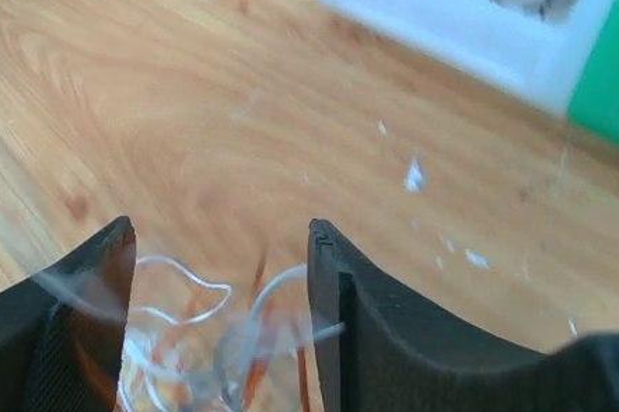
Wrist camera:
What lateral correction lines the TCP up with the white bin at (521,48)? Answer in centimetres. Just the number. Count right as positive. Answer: 10.2
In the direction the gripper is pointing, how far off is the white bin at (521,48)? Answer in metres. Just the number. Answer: 0.084
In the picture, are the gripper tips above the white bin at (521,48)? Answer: no
